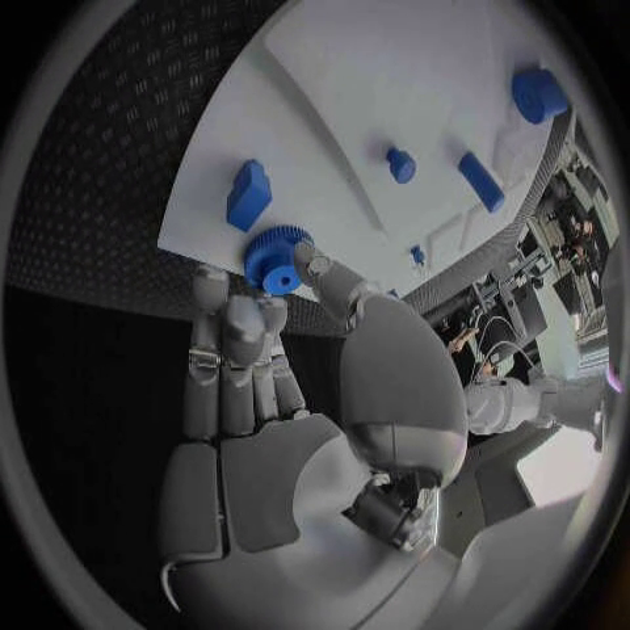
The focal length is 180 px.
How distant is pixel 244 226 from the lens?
3.08 inches

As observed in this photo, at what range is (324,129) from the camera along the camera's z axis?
2.83 inches

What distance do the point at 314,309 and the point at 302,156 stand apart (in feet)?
0.642

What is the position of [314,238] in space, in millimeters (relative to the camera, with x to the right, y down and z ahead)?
(4, -50, 140)

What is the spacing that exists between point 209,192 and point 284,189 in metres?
0.044

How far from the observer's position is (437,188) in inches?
4.11

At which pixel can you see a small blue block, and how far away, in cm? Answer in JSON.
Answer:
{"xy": [248, 196], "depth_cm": 6.7}

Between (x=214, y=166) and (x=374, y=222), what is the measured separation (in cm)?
12.7

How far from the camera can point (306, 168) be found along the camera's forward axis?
0.292 ft

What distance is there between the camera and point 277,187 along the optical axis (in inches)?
3.70

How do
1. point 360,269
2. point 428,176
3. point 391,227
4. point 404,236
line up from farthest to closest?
1. point 360,269
2. point 404,236
3. point 391,227
4. point 428,176

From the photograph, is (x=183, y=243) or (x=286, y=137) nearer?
(x=286, y=137)

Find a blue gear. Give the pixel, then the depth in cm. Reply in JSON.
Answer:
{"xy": [273, 257], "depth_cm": 12.4}

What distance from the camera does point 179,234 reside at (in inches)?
3.69

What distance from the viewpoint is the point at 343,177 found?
99 millimetres

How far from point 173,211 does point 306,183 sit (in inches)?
3.24

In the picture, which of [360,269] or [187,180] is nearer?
[187,180]

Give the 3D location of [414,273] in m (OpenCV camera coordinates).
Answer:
(0.175, -0.054, 0.264)

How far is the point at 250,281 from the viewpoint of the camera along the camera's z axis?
0.450 ft
